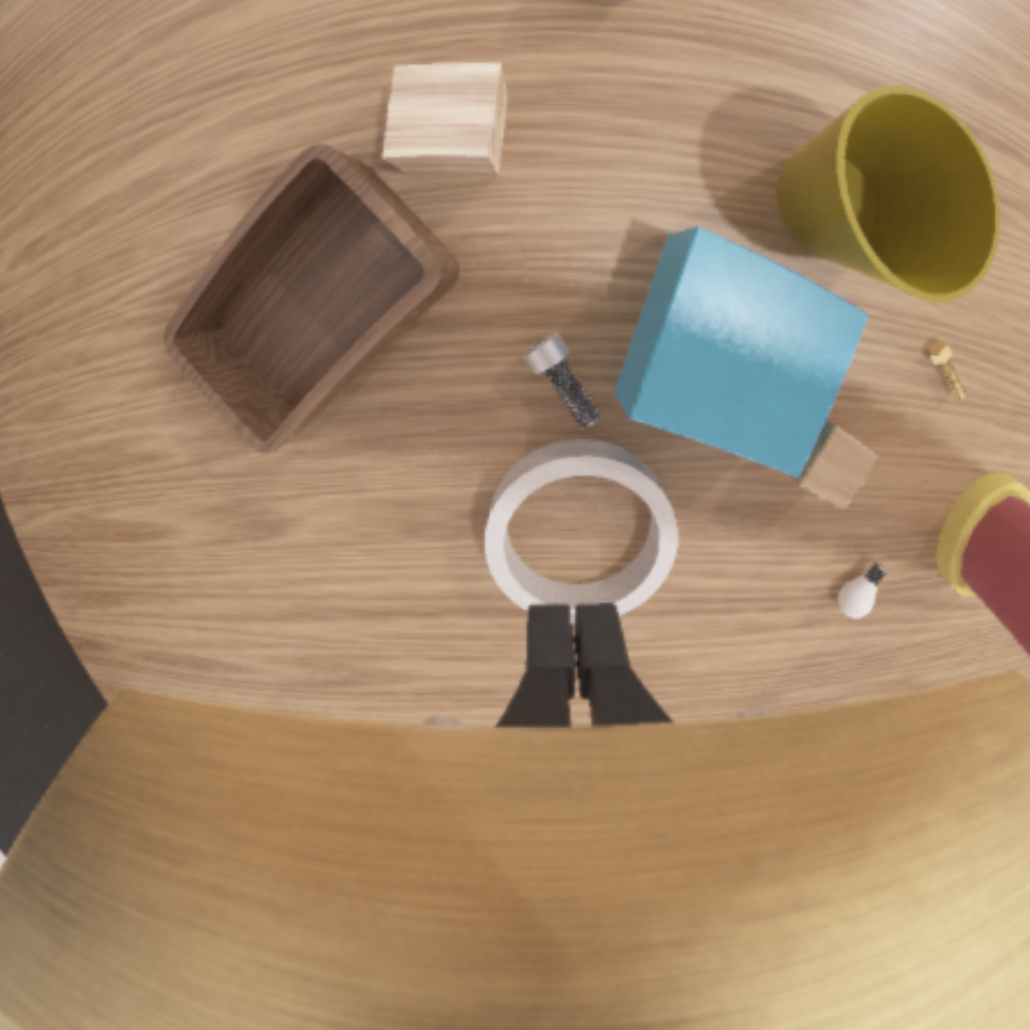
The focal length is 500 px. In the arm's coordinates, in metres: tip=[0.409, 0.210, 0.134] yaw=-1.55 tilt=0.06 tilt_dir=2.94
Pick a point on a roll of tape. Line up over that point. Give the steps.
Roll of tape: pixel (580, 463)
Where the gripper would land: (557, 415)
Error right in the image ≈ 0.011 m
Error up in the image ≈ -0.014 m
Image right, in the arm's axes = (cos(yaw), sin(yaw)) = (cos(-1.55), sin(-1.55)) = (0.021, -1.000)
Image up, in the arm's axes = (-sin(yaw), cos(yaw)) = (1.000, 0.021)
Move = error right × image right + error up × image up = 0.011 × (0.021, -1.000) + (-0.014) × (1.000, 0.021) = (-0.014, -0.011) m
New position = tip + move = (0.409, 0.210) + (-0.014, -0.011) = (0.395, 0.199) m
Distance to move = √((-0.014)² + (-0.011)²) = 0.018 m
Lined up before moving (within 0.02 m)? 0.018 < 0.02, so yes
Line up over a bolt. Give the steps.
Bolt: pixel (562, 377)
Where the gripper would land: (557, 415)
Error right in the image ≈ 0.001 m
Error up in the image ≈ 0.022 m
Image right, in the arm's axes = (cos(yaw), sin(yaw)) = (cos(-1.55), sin(-1.55)) = (0.021, -1.000)
Image up, in the arm's axes = (-sin(yaw), cos(yaw)) = (1.000, 0.021)
Move = error right × image right + error up × image up = 0.001 × (0.021, -1.000) + 0.022 × (1.000, 0.021) = (0.022, -0.001) m
New position = tip + move = (0.409, 0.210) + (0.022, -0.001) = (0.431, 0.209) m
Distance to move = √(0.022² + (-0.001)²) = 0.022 m
Lined up before moving (within 0.02 m)? 0.022 ≥ 0.02, so no
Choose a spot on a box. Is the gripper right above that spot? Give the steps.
Box: pixel (737, 352)
Where the gripper would land: (557, 415)
Error right in the image ≈ 0.067 m
Error up in the image ≈ 0.042 m
Image right, in the arm's axes = (cos(yaw), sin(yaw)) = (cos(-1.55), sin(-1.55)) = (0.021, -1.000)
Image up, in the arm's axes = (-sin(yaw), cos(yaw)) = (1.000, 0.021)
Move = error right × image right + error up × image up = 0.067 × (0.021, -1.000) + 0.042 × (1.000, 0.021) = (0.043, -0.066) m
New position = tip + move = (0.409, 0.210) + (0.043, -0.066) = (0.452, 0.144) m
Distance to move = √(0.043² + (-0.066)²) = 0.079 m
Lined up (within 0.02 m)? 0.079 ≥ 0.02, so no
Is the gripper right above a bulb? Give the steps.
Bulb: pixel (862, 592)
Where the gripper would land: (557, 415)
Error right in the image ≈ 0.189 m
Error up in the image ≈ -0.093 m
Image right, in the arm's axes = (cos(yaw), sin(yaw)) = (cos(-1.55), sin(-1.55)) = (0.021, -1.000)
Image up, in the arm's axes = (-sin(yaw), cos(yaw)) = (1.000, 0.021)
Move = error right × image right + error up × image up = 0.189 × (0.021, -1.000) + (-0.093) × (1.000, 0.021) = (-0.089, -0.191) m
New position = tip + move = (0.409, 0.210) + (-0.089, -0.191) = (0.320, 0.019) m
Distance to move = √((-0.089)² + (-0.191)²) = 0.211 m
Lined up (within 0.02 m)? 0.211 ≥ 0.02, so no
